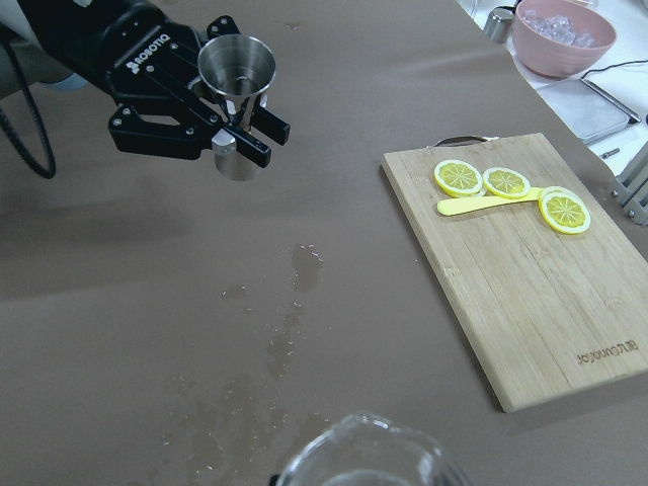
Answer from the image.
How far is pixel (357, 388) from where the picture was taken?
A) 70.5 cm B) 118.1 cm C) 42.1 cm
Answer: C
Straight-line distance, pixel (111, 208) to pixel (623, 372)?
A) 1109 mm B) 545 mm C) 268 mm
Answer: B
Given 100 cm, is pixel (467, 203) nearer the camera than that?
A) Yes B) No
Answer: A
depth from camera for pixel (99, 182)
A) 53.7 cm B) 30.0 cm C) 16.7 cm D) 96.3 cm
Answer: A
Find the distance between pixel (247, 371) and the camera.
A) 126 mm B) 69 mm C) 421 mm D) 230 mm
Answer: C
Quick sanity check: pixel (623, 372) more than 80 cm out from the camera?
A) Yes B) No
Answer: B
